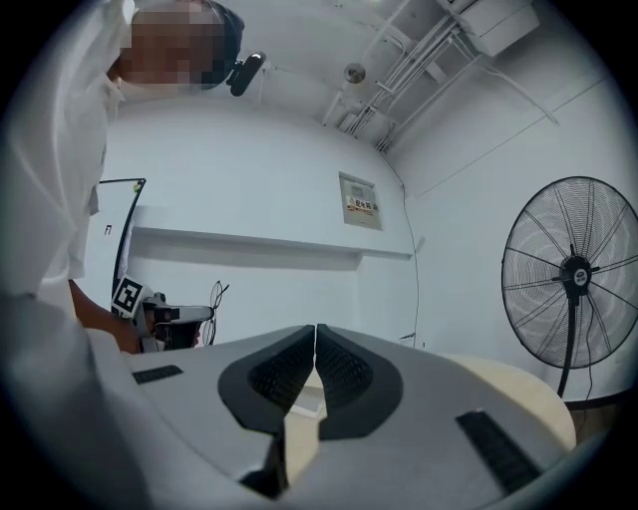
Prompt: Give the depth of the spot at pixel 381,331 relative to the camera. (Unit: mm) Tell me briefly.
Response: 1126 millimeters from the camera.

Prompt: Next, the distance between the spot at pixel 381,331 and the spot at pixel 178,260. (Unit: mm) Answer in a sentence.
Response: They're about 1597 millimeters apart.

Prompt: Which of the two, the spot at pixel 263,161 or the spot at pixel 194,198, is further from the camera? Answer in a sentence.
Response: My answer is the spot at pixel 263,161.

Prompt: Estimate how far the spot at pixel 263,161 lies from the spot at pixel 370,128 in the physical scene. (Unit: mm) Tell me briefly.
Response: 1532 millimeters

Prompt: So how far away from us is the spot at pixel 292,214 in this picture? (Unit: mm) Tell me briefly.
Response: Somewhere near 1019 millimeters.

